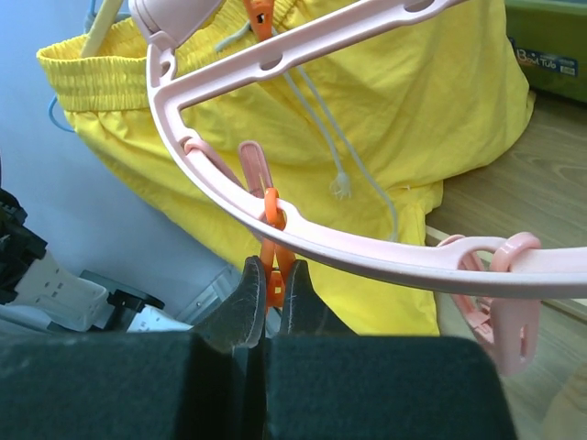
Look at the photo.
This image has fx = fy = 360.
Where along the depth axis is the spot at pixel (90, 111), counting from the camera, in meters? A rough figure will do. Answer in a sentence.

The camera is separated from the spot at pixel (90, 111) by 0.33 meters.

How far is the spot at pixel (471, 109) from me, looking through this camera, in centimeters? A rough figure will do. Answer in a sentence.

The depth of the spot at pixel (471, 109) is 43 centimeters.

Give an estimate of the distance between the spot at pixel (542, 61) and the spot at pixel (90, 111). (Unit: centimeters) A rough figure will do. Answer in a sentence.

Taking depth into account, the spot at pixel (542, 61) and the spot at pixel (90, 111) are 57 centimeters apart.

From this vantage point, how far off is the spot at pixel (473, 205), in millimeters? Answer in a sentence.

Looking through the camera, the spot at pixel (473, 205) is about 499 millimeters away.

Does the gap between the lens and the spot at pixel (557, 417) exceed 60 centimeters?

No.

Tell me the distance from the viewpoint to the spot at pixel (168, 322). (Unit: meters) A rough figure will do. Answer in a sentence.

In camera coordinates, the spot at pixel (168, 322) has a depth of 0.48 meters.

